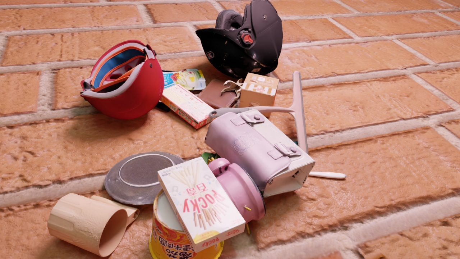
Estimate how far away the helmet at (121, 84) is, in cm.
85.9
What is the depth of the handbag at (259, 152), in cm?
70.4
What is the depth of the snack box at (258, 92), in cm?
93.9
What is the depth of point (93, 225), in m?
0.55
